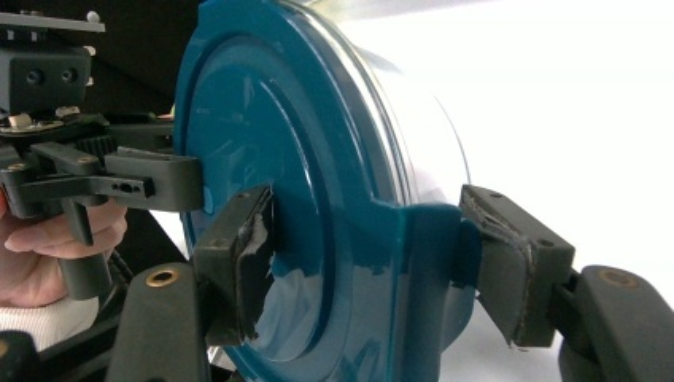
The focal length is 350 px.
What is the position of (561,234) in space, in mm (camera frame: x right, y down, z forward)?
(88, 17, 134)

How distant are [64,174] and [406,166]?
0.144m

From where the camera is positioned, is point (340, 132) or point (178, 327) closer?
point (178, 327)

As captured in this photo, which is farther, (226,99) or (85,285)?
(85,285)

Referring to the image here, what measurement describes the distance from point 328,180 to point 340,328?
3.8cm

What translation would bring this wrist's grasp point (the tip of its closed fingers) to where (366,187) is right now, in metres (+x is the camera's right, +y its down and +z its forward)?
(-0.003, -0.007, -0.040)

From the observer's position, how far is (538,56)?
0.169 metres

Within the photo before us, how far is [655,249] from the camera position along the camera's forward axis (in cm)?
11.5

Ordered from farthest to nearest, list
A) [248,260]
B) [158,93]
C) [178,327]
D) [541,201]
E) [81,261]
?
1. [158,93]
2. [81,261]
3. [541,201]
4. [248,260]
5. [178,327]

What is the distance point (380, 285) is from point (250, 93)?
65 millimetres

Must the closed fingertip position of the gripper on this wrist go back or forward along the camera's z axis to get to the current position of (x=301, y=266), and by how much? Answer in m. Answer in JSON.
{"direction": "back", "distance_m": 0.020}

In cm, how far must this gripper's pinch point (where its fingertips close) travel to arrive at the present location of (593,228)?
8.9

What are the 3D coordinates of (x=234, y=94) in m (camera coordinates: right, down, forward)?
(-0.033, -0.031, 0.111)

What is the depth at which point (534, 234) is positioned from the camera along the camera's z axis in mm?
71

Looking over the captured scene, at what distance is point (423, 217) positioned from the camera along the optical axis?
6.8cm

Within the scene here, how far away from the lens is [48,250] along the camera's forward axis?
0.193 m

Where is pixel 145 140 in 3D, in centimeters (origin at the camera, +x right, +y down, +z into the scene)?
(-10.6, -2.8, 19.1)

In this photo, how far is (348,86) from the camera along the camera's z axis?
0.077 meters

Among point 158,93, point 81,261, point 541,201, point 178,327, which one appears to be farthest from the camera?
point 158,93

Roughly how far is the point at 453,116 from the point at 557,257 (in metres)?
0.133

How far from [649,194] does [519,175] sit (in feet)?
0.145

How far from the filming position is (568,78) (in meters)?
0.155

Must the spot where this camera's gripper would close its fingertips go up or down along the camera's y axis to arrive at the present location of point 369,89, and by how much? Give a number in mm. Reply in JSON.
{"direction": "up", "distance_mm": 30}

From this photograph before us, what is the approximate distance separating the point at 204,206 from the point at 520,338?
13.0cm

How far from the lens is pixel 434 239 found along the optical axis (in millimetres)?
70

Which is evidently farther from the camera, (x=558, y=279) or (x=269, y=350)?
(x=269, y=350)

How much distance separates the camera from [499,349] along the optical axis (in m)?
0.133
